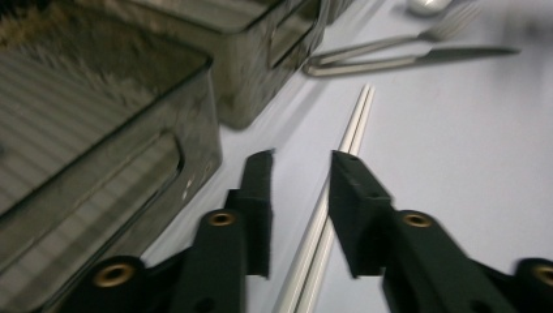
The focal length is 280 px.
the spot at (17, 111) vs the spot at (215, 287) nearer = The spot at (215, 287)
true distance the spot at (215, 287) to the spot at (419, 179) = 176 mm
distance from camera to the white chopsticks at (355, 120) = 219 mm
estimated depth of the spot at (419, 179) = 191 mm
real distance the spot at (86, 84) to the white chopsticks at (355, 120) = 214 mm
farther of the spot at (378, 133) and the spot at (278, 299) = The spot at (378, 133)
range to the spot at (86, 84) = 224 mm
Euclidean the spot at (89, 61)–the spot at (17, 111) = 69 mm
